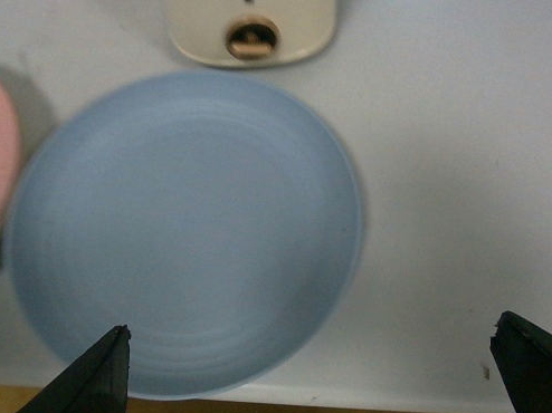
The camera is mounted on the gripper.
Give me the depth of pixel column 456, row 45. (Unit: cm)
Estimated at 39.2 cm.

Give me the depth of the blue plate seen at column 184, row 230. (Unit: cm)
Estimated at 30.6 cm.

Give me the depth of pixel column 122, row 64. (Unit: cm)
Estimated at 37.7 cm.

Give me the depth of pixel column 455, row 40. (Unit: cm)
Estimated at 39.4 cm.

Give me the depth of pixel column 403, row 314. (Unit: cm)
Estimated at 28.2 cm.

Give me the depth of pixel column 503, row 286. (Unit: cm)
Estimated at 29.3 cm.

